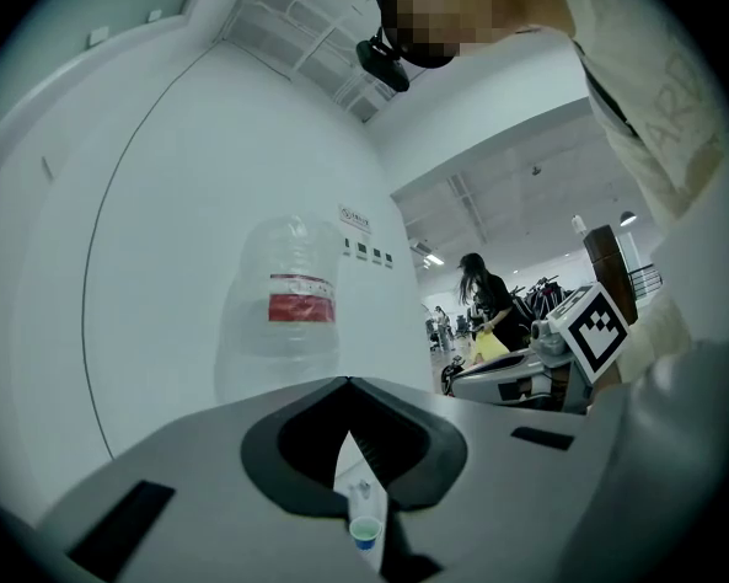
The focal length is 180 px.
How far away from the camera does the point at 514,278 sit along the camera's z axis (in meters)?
4.712

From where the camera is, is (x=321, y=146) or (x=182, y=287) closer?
(x=182, y=287)

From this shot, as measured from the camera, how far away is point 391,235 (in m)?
1.403

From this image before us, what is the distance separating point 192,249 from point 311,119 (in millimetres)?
1294

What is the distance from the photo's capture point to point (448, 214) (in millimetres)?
4111

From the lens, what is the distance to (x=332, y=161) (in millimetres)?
1064

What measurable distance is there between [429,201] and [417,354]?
3548 millimetres

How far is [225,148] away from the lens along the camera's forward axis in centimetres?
52.0

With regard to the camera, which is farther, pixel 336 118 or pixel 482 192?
pixel 482 192

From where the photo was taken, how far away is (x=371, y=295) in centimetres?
101.5

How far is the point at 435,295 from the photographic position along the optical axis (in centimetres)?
626.3

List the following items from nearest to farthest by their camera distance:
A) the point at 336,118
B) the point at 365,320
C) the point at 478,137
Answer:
the point at 365,320 → the point at 478,137 → the point at 336,118

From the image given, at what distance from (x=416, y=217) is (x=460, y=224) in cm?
138.2

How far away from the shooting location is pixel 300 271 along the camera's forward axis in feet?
1.317

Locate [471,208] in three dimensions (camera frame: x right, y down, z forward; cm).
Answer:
(259.6, -198.0, 391.0)

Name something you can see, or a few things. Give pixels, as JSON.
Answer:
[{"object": "cup", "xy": [365, 534]}]

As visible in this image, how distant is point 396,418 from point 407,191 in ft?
6.203

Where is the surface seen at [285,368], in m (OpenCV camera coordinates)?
(-0.163, 0.162, 0.353)
